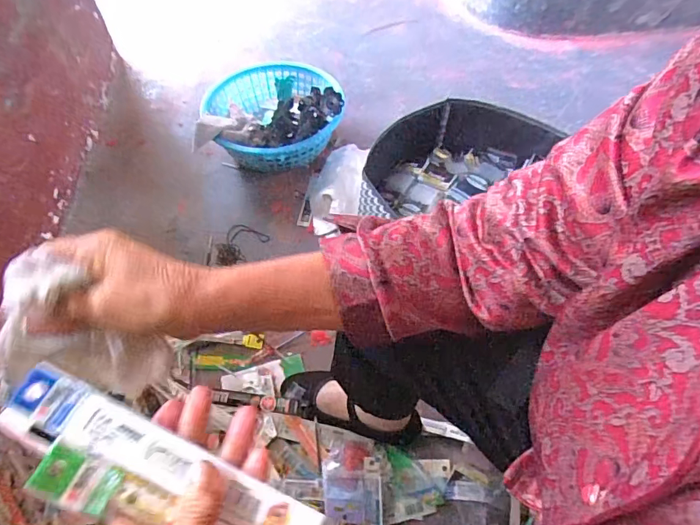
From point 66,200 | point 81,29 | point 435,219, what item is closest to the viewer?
point 435,219

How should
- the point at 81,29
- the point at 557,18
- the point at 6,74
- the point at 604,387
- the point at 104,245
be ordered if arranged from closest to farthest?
the point at 604,387
the point at 104,245
the point at 6,74
the point at 81,29
the point at 557,18

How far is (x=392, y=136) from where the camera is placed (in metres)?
0.982

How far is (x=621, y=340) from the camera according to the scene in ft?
0.695

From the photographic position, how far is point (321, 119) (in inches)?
42.58

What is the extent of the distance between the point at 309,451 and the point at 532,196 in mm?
580

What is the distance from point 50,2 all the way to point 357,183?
0.822 meters

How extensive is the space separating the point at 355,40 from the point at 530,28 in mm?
517

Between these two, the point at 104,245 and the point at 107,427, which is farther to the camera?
the point at 104,245

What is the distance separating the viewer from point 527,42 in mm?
1442

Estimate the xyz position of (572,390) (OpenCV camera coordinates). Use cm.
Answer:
(11.8, 6.8, 24.9)

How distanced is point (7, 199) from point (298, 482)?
2.434 ft

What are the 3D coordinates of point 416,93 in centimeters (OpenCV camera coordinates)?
(18.9, -48.4, 139.0)

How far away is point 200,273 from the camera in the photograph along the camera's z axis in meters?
0.298

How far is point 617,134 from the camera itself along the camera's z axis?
0.748ft

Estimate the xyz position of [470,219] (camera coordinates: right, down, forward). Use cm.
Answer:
(8.1, -2.8, 32.0)

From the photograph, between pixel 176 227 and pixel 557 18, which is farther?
pixel 557 18

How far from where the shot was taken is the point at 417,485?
2.287 ft

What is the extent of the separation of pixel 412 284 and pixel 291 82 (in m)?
1.036

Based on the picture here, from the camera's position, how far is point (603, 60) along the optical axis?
4.553ft

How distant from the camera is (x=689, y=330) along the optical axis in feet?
0.610

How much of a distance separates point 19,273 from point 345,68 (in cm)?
126.5

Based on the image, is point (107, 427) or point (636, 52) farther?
point (636, 52)
